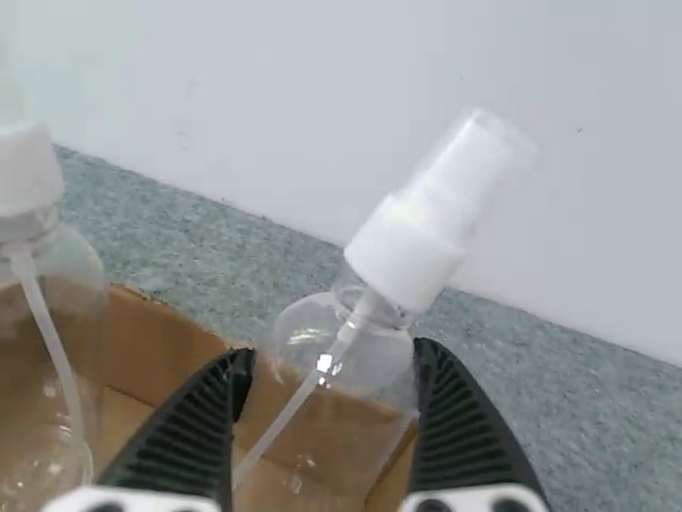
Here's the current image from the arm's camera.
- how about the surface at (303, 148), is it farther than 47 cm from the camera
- No
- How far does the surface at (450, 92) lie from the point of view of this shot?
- ~26.7 cm
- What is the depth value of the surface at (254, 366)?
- ~12.0 cm
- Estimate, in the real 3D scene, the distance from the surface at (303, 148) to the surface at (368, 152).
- ~4.1 cm
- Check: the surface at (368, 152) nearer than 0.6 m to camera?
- Yes
